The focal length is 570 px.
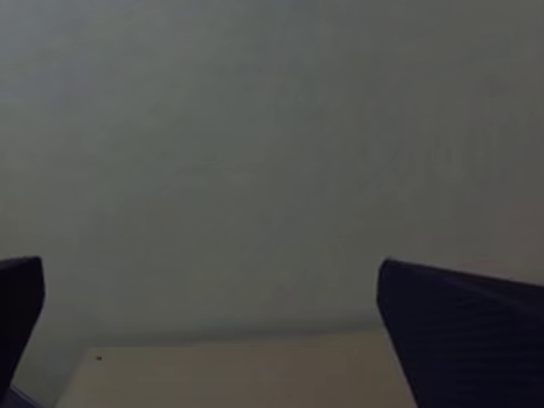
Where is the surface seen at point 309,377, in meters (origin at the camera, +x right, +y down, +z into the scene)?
(0.042, 0.181, 0.574)

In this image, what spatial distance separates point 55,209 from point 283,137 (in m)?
0.266

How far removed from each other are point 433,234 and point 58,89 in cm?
43.6

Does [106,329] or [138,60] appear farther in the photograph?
[106,329]

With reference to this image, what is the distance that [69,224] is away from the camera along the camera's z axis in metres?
0.612

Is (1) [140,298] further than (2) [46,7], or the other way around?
(1) [140,298]

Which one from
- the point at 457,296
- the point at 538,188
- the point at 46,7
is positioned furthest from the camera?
the point at 538,188

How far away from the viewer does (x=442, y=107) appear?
573mm

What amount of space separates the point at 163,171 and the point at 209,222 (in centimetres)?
7.4

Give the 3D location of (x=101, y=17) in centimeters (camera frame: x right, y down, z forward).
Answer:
(-17.3, -18.8, 53.7)

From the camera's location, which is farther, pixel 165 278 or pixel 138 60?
pixel 165 278

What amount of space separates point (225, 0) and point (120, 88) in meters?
0.141

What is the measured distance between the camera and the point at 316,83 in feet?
1.850

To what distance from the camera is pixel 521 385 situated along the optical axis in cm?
6.7

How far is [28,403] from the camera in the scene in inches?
27.12

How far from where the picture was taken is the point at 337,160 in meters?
0.590

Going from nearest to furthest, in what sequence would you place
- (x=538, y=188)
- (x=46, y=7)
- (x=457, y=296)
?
(x=457, y=296)
(x=46, y=7)
(x=538, y=188)

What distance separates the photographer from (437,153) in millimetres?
589

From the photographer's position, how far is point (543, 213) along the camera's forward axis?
0.611 metres

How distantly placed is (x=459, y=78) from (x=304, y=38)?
16.9 cm

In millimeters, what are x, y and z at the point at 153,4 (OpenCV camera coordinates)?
(-117, -199, 535)

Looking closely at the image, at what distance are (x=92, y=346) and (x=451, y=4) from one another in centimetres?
56.8

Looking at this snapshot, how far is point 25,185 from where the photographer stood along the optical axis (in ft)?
1.958
